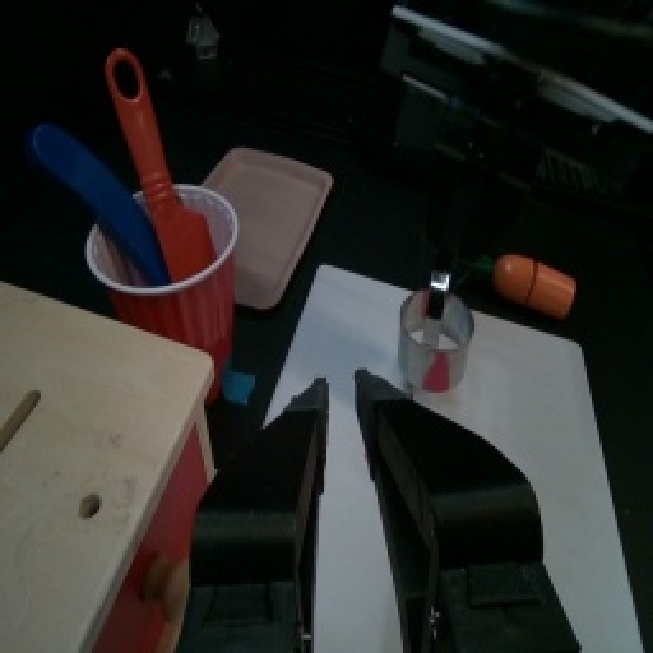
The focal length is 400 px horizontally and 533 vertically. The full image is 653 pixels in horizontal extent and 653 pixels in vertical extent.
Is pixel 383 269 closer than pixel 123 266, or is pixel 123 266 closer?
pixel 123 266

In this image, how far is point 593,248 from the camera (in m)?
0.44

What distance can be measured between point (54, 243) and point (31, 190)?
89 millimetres

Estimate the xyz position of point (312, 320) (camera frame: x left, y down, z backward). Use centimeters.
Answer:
(1.3, -0.5, -35.8)

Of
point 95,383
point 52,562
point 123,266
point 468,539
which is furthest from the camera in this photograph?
point 123,266

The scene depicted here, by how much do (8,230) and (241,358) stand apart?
0.28m

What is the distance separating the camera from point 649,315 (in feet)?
1.27

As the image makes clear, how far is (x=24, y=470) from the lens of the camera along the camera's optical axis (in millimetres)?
161

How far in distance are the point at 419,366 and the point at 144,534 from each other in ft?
0.64

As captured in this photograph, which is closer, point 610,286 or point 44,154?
point 44,154

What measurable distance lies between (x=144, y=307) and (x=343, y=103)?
0.46m

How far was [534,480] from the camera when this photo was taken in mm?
286

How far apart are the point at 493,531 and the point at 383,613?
192mm

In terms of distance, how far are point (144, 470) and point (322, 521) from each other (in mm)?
133

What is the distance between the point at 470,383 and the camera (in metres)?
0.33

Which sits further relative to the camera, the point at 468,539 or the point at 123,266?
the point at 123,266

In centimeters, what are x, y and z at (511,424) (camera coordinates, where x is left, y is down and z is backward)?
(-14.5, 5.7, -31.1)

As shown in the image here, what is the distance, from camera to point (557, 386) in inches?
13.15

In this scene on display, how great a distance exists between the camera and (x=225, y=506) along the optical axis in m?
0.07

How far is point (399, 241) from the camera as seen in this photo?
1.406 ft

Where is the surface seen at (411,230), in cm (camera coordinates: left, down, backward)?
(-9.4, -8.0, -43.9)

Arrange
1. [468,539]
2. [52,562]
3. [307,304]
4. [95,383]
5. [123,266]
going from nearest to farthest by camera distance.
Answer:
[468,539] < [52,562] < [95,383] < [123,266] < [307,304]

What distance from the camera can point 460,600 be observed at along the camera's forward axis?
68 millimetres
